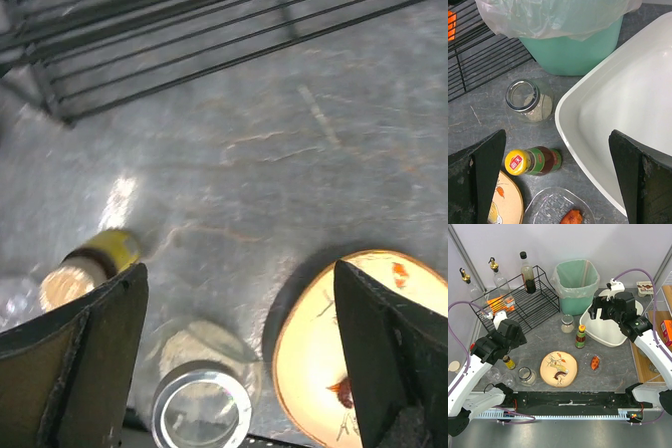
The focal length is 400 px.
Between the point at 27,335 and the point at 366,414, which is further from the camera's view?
the point at 366,414

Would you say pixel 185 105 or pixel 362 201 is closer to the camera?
pixel 185 105

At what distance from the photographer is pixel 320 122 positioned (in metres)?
0.370

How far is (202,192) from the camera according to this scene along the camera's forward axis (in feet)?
1.186

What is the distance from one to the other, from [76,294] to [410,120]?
343 millimetres

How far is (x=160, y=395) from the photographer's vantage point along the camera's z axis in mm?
264

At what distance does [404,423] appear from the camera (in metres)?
0.084

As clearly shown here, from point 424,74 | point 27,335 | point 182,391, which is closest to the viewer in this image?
point 27,335

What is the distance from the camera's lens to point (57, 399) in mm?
81

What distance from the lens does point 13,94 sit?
340mm

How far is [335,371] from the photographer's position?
0.374m

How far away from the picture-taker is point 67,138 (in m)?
0.346

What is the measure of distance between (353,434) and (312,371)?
0.249 ft

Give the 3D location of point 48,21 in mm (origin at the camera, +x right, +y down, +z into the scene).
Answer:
(-148, -171, 338)

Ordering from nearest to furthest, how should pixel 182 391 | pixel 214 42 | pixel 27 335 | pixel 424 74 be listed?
pixel 27 335, pixel 182 391, pixel 214 42, pixel 424 74

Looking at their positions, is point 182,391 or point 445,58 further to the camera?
point 445,58

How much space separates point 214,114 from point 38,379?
0.313 m

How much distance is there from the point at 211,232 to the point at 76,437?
27.9 centimetres

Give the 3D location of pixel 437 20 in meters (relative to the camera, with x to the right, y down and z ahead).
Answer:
(0.212, -0.203, 0.377)

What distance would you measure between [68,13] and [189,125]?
13.6 centimetres

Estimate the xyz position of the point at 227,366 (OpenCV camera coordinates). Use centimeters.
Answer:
(0.3, 10.2, 28.2)

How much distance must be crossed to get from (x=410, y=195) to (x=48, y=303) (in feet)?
1.103

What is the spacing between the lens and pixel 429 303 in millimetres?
378
